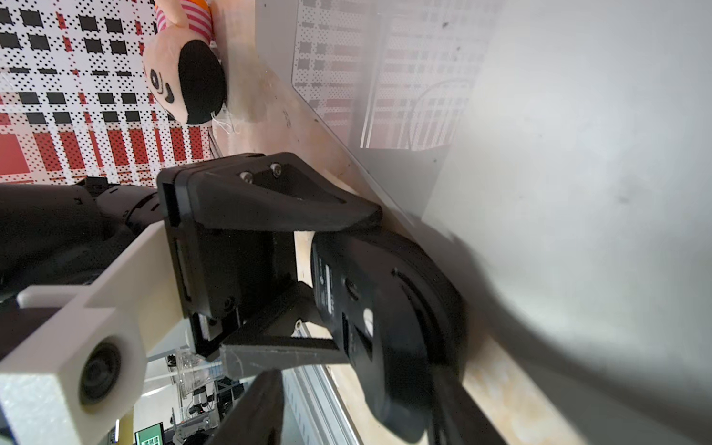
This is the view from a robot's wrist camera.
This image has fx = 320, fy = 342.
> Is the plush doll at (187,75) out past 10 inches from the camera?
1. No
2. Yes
2.
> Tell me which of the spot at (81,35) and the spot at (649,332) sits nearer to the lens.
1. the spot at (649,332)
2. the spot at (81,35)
1.
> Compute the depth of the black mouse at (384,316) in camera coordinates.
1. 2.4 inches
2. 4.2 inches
2.
